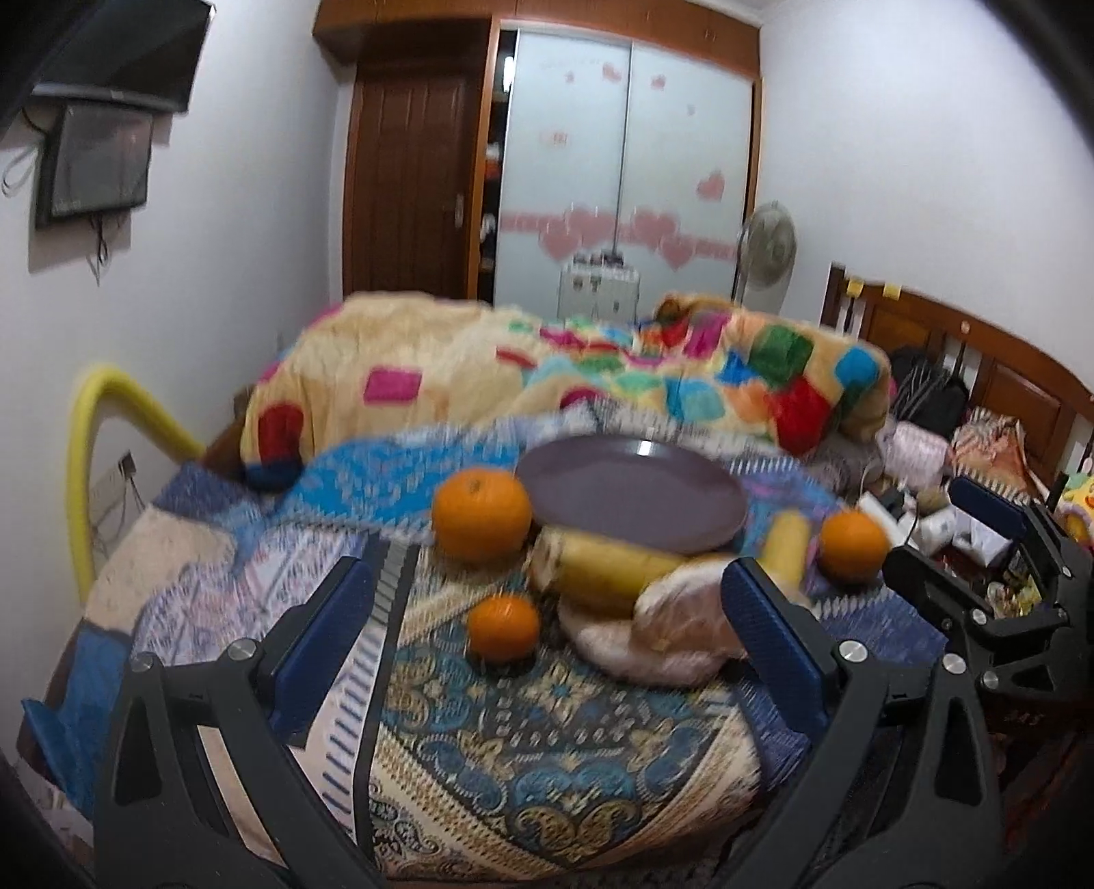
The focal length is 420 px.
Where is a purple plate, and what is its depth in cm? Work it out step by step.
Location: (655, 495)
Edge pixels: (517, 466), (747, 514)
Apparent size = sqrt((747 - 517)^2 + (514 - 466)^2) = 235 px
Actual size: about 19.3 cm
Distance = focal length * actual size / apparent size = 420 * 19.3 / 235 = 34.5 cm
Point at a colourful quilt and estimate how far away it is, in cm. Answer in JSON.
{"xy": [381, 365], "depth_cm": 65.9}
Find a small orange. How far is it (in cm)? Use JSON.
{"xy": [503, 625], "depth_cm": 18.9}
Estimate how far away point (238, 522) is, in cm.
43.8
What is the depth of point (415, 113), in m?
1.980
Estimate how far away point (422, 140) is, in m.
2.080
